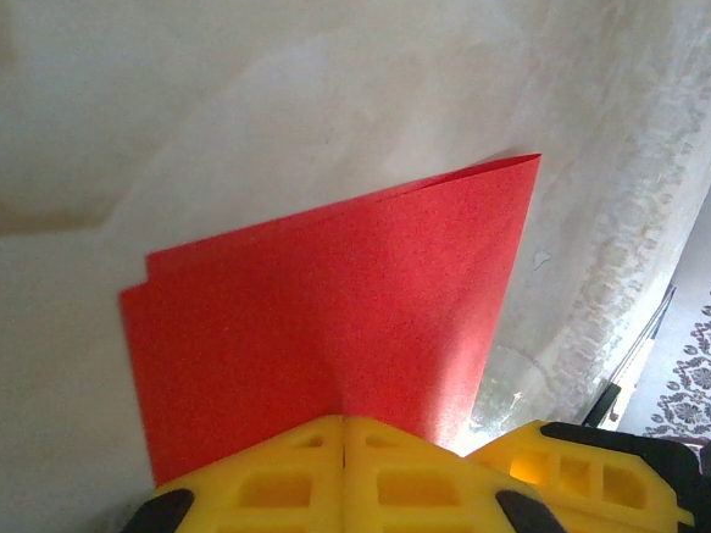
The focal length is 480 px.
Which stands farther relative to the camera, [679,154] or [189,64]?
[679,154]

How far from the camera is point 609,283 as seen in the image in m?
0.259

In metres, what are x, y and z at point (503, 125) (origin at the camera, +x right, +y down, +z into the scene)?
(0.031, -0.030, 0.102)

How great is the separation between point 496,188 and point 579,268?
114 mm

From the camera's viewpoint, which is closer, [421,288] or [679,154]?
[421,288]

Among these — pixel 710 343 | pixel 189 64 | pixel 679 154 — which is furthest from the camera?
pixel 710 343

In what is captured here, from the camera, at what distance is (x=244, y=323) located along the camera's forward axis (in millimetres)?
64

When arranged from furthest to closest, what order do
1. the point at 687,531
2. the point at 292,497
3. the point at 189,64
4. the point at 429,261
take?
the point at 687,531, the point at 429,261, the point at 292,497, the point at 189,64

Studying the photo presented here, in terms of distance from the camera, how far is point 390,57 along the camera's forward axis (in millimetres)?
68

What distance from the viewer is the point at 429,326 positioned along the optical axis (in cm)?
10.6

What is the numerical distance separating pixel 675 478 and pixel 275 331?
12.0 centimetres

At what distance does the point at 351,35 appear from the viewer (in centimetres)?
6.1

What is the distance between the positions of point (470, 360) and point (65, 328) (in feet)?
0.350

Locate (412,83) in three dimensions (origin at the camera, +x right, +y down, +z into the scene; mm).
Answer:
(9, -28, 74)

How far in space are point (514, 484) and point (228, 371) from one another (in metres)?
0.042

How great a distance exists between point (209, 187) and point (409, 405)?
0.078m

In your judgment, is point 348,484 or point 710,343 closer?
point 348,484

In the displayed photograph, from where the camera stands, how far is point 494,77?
0.300 feet

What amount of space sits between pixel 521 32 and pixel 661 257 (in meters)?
0.375

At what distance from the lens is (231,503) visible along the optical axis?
62mm

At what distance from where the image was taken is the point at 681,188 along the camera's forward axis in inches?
13.28

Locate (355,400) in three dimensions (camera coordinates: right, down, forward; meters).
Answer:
(0.000, 0.026, 0.093)

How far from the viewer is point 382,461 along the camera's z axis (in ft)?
0.236
